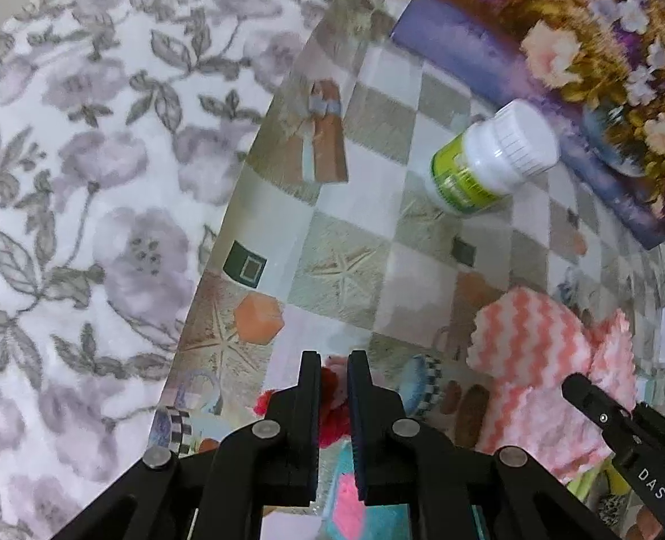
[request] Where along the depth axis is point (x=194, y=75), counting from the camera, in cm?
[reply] 22.2
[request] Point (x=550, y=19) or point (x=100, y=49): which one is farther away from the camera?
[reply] point (x=550, y=19)
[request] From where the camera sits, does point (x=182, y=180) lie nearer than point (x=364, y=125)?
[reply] yes
